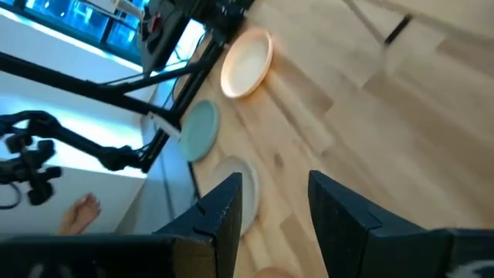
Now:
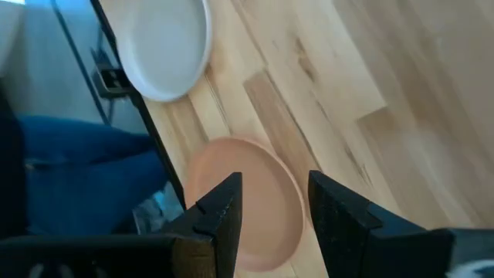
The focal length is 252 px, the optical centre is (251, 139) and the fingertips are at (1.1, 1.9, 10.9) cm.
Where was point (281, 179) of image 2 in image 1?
out of view
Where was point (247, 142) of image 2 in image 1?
[285, 271]
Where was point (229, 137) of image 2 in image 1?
[270, 266]
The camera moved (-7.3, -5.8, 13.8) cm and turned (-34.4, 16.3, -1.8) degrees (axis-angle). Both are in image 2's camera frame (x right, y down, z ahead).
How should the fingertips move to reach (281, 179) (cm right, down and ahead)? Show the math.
Match in image 1: out of view, so can't triangulate
Depth by eye ≈ 31.2 cm
Right of the camera = (x - centre x) × depth / focal length = (281 - 251) × 31.2 / 252 = 3.7 cm
Down from the camera = (y - centre y) × depth / focal length = (179 - 139) × 31.2 / 252 = 5.0 cm
From the fingertips = (right, down, depth) - fingertips = (3.7, 5.0, 31.2) - (1.1, 1.9, 10.9) = (2.6, 3.1, 20.3) cm
Is that point where the fingertips would close? no
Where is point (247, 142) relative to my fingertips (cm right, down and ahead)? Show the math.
Match in image 1: (285, 271)
Lens distortion: small
With the camera's turn undone = (285, 271) rotated by (34.4, -16.3, 1.8) degrees = (209, 108)
Parallax in x = 209 - 247 = -38 px
Pixels from centre = 209 - 251 = -42 px
Depth = (focal length × move right - pixels from centre × move ahead) / parallax = (252 × (-7.3) - (-42) × 13.8) / (-38) = (-1839.6 - (-579.6)) / (-38) = -1260 / (-38) = 33.2 cm
Right of the camera = (x - centre x) × depth / focal length = (247 - 251) × 33.2 / 252 = -0.5 cm
Down from the camera = (y - centre y) × depth / focal length = (142 - 139) × 33.2 / 252 = 0.4 cm
From the fingertips = (right, down, depth) - fingertips = (-0.5, 0.4, 33.2) - (1.1, 1.9, 10.9) = (-1.6, -1.5, 22.3) cm
Is that point where the fingertips would close? no
